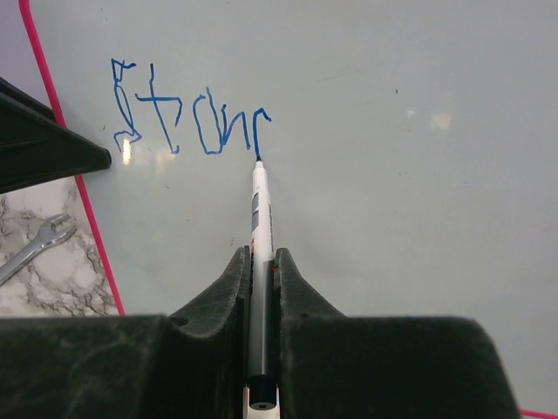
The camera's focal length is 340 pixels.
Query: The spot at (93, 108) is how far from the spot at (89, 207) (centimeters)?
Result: It comes to 7.5 centimeters.
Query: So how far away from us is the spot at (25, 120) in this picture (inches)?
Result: It's roughly 7.3 inches from the lens.
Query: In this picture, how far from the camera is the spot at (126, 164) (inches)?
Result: Its depth is about 8.7 inches.
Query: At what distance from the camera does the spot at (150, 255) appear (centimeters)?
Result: Roughly 25.8 centimeters from the viewpoint.
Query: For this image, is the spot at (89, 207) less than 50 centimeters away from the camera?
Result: yes
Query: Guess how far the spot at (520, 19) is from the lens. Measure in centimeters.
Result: Looks like 14.8 centimeters.
